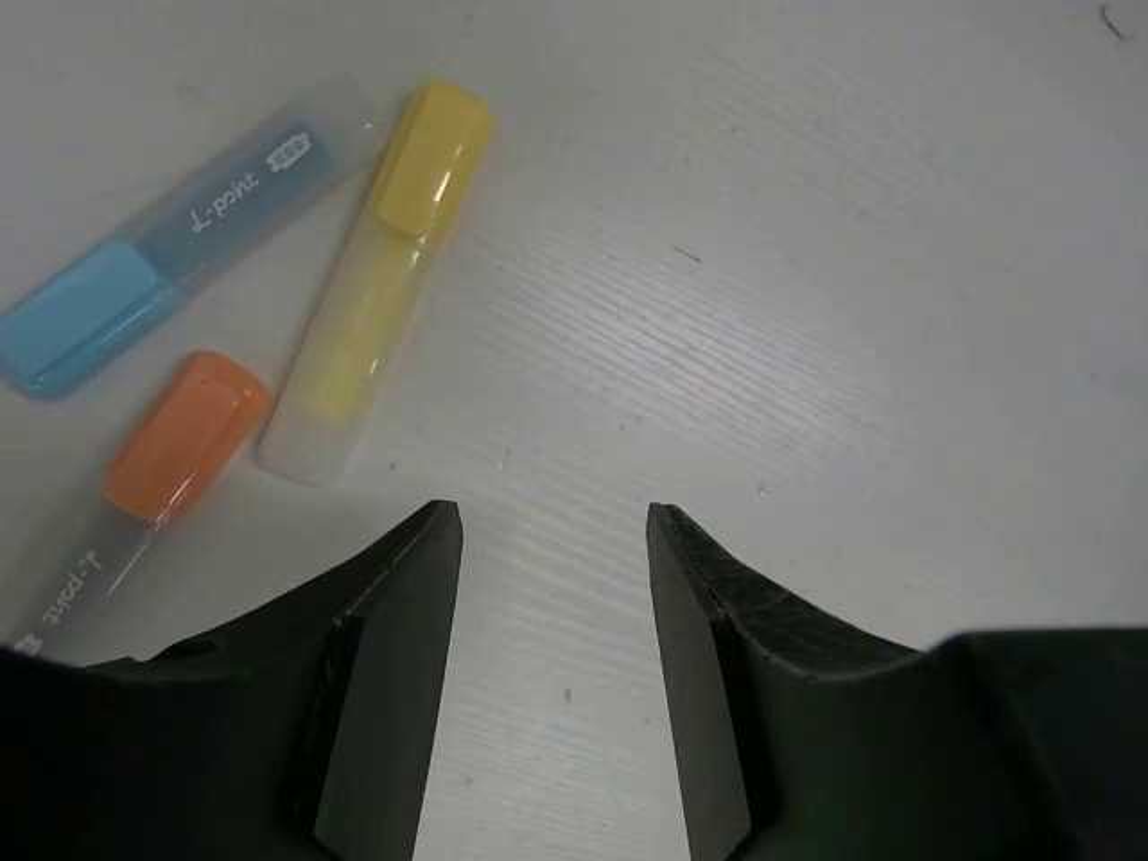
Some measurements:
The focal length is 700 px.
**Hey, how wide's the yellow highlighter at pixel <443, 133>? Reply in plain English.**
I'd say 2.4 centimetres.

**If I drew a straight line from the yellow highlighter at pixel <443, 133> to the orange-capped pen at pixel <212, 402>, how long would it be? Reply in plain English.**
Around 9.5 centimetres.

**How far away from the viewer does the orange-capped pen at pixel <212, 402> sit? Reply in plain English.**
I'd estimate 18.1 centimetres.

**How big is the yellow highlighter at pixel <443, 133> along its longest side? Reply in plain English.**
It comes to about 11.9 centimetres.

